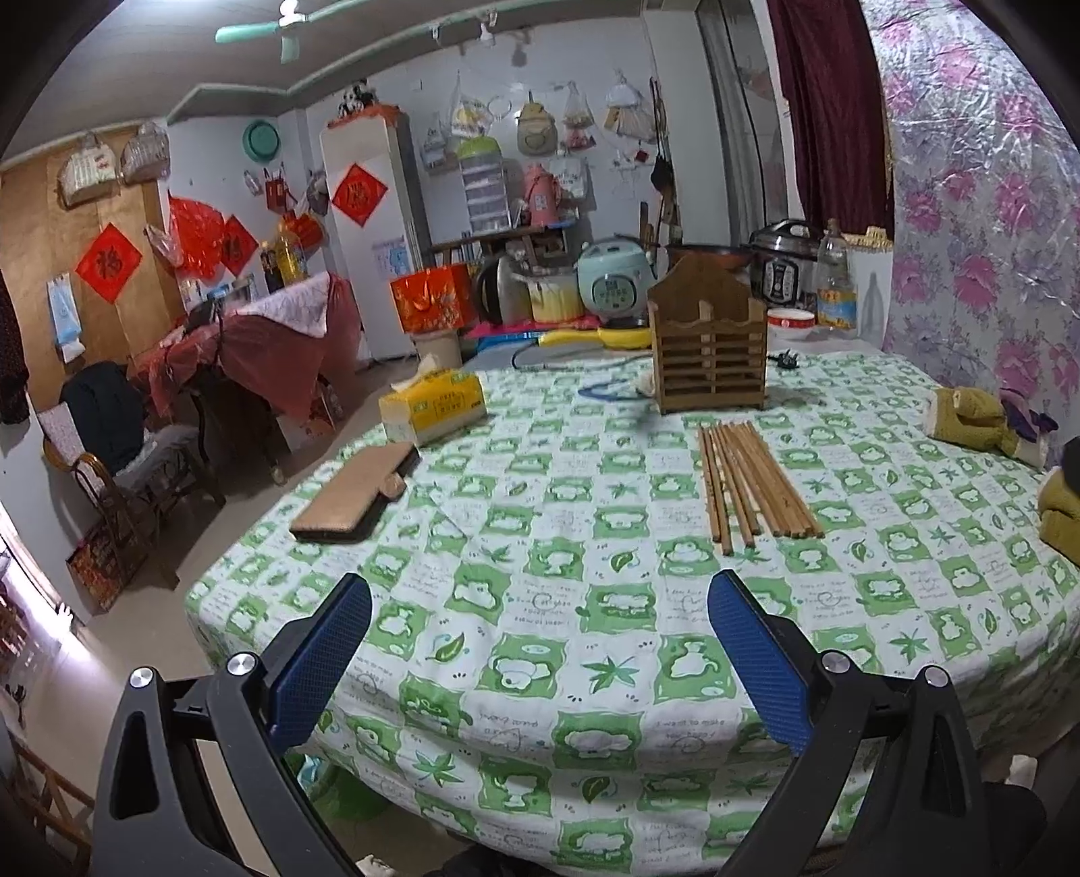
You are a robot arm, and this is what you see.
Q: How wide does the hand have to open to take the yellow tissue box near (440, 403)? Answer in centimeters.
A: 8.3
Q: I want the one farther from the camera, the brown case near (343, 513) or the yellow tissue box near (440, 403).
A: yellow tissue box
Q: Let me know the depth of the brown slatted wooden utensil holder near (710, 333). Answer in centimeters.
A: 45.4
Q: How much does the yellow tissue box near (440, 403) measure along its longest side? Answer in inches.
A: 5.7
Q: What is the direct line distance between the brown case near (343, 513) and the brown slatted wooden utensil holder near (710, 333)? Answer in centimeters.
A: 44.8
